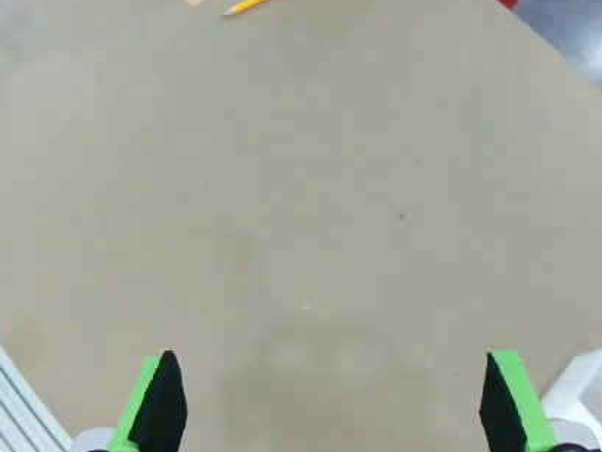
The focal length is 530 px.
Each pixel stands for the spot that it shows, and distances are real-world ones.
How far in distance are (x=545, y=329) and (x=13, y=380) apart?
579 mm

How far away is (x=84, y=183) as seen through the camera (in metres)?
0.467

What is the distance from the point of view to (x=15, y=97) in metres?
0.493

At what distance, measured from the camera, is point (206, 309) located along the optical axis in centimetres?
43.8

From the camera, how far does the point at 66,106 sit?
0.487 metres

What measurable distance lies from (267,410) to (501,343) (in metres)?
0.204

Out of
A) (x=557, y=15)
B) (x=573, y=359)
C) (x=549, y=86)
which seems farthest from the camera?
(x=557, y=15)

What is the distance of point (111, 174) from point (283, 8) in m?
0.236

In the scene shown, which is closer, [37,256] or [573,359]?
[573,359]

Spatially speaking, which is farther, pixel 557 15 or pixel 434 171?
pixel 557 15

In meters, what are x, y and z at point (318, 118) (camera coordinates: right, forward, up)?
(0.015, 0.478, 0.098)

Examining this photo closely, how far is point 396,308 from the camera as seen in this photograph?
0.435 metres

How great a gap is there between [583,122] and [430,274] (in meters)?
0.227

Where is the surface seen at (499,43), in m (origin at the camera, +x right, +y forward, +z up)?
(0.201, 0.497, 0.187)

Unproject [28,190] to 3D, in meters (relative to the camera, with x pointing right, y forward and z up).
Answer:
(-0.262, 0.467, 0.033)

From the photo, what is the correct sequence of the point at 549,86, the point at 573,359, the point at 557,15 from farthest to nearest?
1. the point at 557,15
2. the point at 549,86
3. the point at 573,359

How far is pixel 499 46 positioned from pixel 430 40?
7.3cm

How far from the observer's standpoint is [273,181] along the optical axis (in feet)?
1.523

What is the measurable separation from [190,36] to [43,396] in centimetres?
36.9

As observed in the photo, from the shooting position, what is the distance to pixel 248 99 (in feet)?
1.588

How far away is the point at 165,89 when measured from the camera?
0.489 meters

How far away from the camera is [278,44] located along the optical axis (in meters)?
0.498
